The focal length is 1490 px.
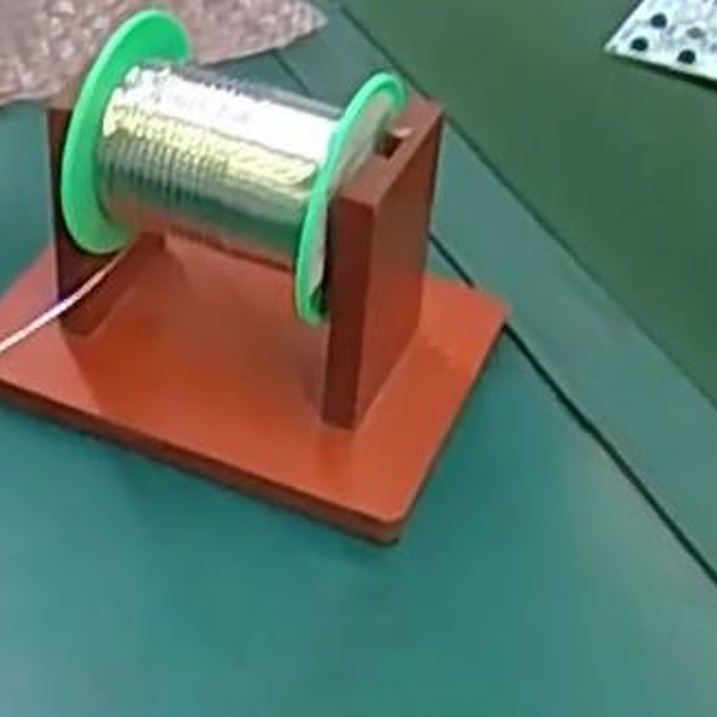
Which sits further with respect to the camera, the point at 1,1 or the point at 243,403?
the point at 1,1

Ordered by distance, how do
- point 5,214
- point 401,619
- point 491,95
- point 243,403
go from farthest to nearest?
1. point 491,95
2. point 5,214
3. point 243,403
4. point 401,619

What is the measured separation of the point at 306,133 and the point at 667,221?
7.12 inches

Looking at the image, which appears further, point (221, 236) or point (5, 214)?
point (5, 214)

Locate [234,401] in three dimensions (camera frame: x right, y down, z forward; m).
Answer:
(-0.035, 0.012, 0.427)

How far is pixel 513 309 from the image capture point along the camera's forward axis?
458mm

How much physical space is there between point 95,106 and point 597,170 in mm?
216

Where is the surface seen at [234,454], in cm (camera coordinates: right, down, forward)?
(-3.4, 2.6, 41.4)

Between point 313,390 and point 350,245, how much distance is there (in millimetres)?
64

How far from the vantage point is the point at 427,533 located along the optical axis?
402 millimetres

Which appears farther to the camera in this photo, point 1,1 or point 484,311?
point 1,1

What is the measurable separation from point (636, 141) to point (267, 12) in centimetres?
15.5

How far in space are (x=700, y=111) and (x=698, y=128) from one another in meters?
0.01

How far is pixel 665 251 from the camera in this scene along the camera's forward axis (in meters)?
0.51

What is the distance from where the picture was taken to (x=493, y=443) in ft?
1.41

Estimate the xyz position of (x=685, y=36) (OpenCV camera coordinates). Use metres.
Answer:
(0.138, -0.136, 0.624)

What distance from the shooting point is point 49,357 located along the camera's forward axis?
0.42 meters

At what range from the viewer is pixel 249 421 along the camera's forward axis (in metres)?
0.42

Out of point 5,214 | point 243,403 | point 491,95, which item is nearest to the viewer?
point 243,403

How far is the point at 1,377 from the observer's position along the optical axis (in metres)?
0.41

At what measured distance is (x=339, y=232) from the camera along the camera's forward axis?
373 millimetres

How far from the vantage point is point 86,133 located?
15.36 inches

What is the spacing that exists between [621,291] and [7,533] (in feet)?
0.69
